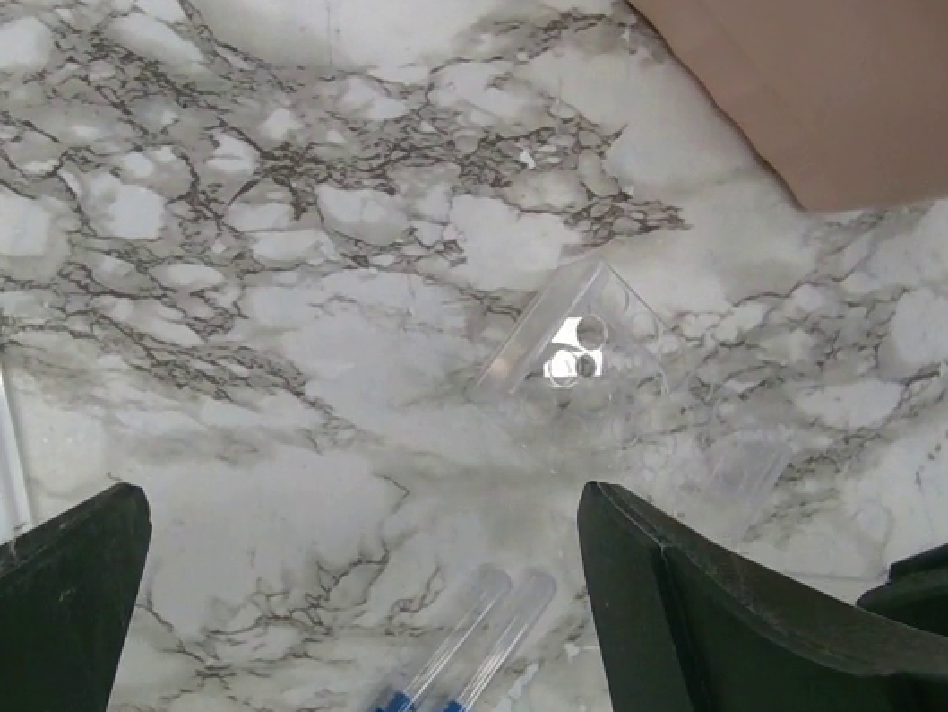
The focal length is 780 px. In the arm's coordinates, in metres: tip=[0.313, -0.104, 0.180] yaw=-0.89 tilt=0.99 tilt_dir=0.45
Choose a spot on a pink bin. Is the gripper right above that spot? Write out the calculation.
Pink bin: pixel (918, 81)
Spot straight below the gripper: (243, 484)
Error right in the picture ≈ 0.236 m
Error up in the picture ≈ 0.153 m
Picture right, in the arm's axes = (cos(yaw), sin(yaw)) = (cos(-0.89), sin(-0.89)) = (0.629, -0.777)
Picture up, in the arm's axes = (-sin(yaw), cos(yaw)) = (0.777, 0.629)
Move = error right × picture right + error up × picture up = 0.236 × (0.629, -0.777) + 0.153 × (0.777, 0.629) = (0.267, -0.087) m
New position = tip + move = (0.313, -0.104) + (0.267, -0.087) = (0.580, -0.191) m
Distance to move = √(0.267² + (-0.087)²) = 0.281 m
Lined up (within 0.02 m)? 0.281 ≥ 0.02, so no
